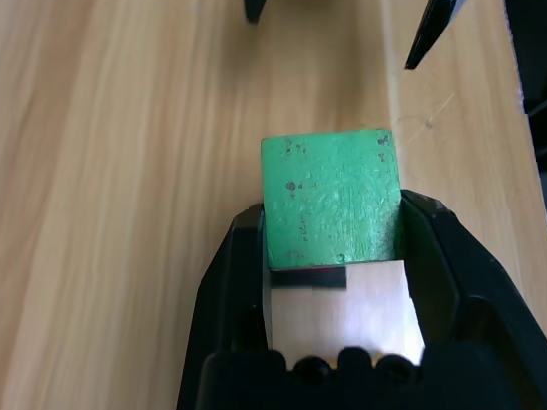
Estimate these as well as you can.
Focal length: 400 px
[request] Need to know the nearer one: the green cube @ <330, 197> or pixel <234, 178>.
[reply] The green cube @ <330, 197>.
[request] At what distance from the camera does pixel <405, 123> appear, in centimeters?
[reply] 26 centimeters from the camera.
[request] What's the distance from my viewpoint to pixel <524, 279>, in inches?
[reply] I'd say 9 inches.
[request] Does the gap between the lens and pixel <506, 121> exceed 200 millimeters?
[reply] yes
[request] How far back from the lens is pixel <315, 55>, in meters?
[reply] Roughly 0.27 meters from the viewpoint.
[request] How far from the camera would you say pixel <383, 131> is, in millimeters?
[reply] Approximately 122 millimeters.
